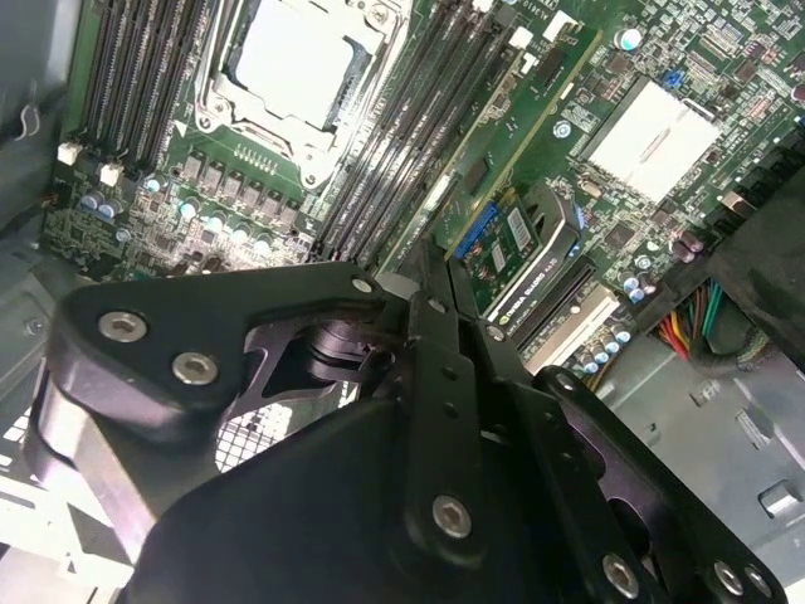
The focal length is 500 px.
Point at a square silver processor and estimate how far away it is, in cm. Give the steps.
Pixel: (655, 137)
Endpoints: (612, 114), (688, 170)
Size in the image = sqrt((688 - 612)^2 + (170 - 114)^2) = 94 px
Physical size: about 4.5 cm
Depth = focal length * physical size / size in the image = 500 * 4.5 / 94 = 23.9 cm
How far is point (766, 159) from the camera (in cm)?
23.6
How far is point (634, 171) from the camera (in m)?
0.23
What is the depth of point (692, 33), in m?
0.21
